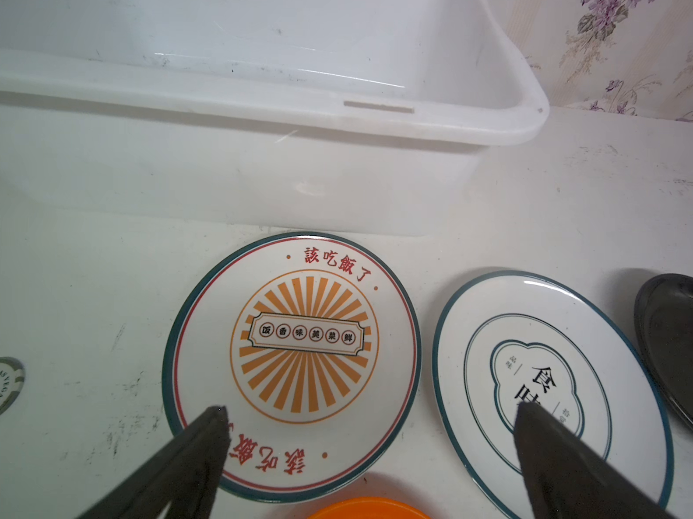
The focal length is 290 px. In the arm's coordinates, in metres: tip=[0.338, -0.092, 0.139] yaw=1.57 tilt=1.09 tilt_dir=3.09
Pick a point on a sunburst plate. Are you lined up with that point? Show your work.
Sunburst plate: pixel (293, 357)
Spot straight below the gripper: (351, 451)
Gap right in the picture ≈ -0.045 m
Gap up in the picture ≈ 0.056 m
Picture right, in the arm's axes = (cos(yaw), sin(yaw)) = (cos(1.57), sin(1.57)) = (0.001, 1.000)
Picture up, in the arm's axes = (-sin(yaw), cos(yaw)) = (-1.000, 0.001)
Move = gap right · picture right + gap up · picture up = -0.045 · (0.001, 1.000) + 0.056 · (-1.000, 0.001) = (-0.056, -0.045) m
New position = tip + move = (0.338, -0.092) + (-0.056, -0.045) = (0.282, -0.137) m
Length of the move = √((-0.056)² + (-0.045)²) = 0.072 m
Lined up (within 0.02 m)? 0.072 ≥ 0.02, so no
